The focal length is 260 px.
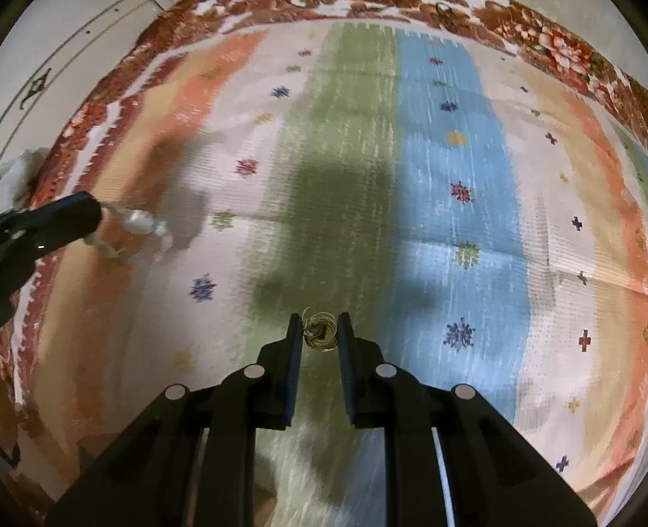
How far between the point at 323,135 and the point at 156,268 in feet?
0.635

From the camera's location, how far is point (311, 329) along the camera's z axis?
12.2 cm

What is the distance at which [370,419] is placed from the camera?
6.8cm

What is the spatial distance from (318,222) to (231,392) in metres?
0.145

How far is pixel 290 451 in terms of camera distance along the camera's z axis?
5.51 inches

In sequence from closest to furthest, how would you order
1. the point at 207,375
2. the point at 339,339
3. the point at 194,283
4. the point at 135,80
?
the point at 339,339
the point at 207,375
the point at 194,283
the point at 135,80

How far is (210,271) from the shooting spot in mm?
188

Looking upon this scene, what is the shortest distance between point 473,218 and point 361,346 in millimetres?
149

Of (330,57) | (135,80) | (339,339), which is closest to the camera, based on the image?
(339,339)

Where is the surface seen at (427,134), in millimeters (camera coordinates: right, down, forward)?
(99, -121, 209)

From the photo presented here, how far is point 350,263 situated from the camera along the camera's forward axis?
0.180 m

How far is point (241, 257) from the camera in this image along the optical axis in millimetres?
189

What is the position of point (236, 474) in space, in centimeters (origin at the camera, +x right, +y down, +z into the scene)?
(-1.9, 4.7, 4.1)

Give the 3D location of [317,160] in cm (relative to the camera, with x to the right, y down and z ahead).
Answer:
(-0.5, -8.8, 21.1)

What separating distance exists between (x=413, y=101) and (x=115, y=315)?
0.373m

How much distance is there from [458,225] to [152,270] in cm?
25.8

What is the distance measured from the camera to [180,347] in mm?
170

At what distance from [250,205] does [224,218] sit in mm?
24

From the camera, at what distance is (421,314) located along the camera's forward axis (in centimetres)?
16.3

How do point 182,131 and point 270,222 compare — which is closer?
point 270,222

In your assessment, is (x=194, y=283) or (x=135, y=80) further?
(x=135, y=80)

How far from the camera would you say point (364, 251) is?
0.181 metres

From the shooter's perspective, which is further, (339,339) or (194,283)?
(194,283)
